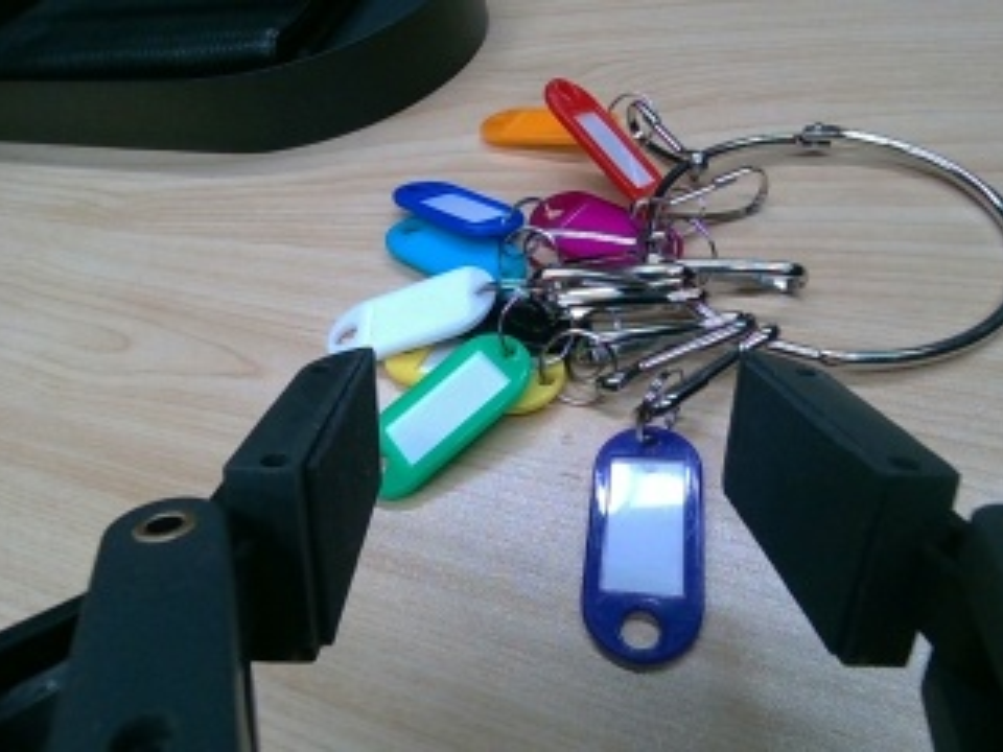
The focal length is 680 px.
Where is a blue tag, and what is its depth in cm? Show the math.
Location: (644, 574)
Edges: (644, 427), (644, 665)
Apparent span = 665 − 427 = 238 px
True span ≈ 4.6 cm
Depth = focal length × true span ÷ apparent span = 680 × 4.6 ÷ 238 = 13.1 cm
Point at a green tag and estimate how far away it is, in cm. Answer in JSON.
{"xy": [459, 399], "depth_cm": 15.0}
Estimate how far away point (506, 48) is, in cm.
27.1
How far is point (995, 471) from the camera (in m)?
0.127
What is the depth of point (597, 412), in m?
0.151
